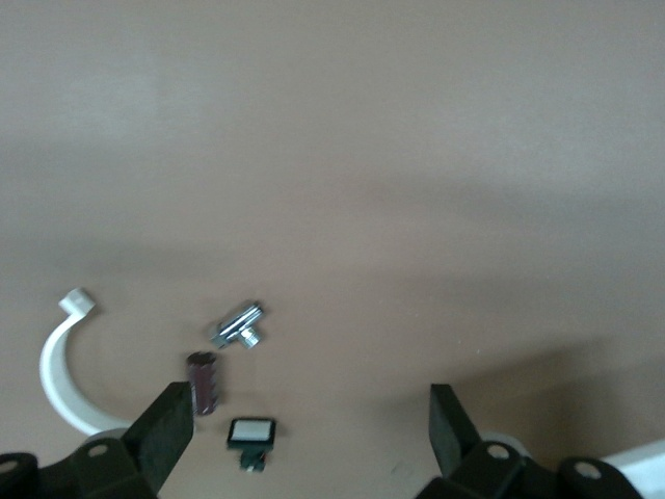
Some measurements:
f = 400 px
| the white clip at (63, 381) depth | 0.426 meters. |
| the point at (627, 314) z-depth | 0.448 meters. |
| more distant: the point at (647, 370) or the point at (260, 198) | The point at (647, 370). |
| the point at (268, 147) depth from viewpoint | 0.382 meters. |
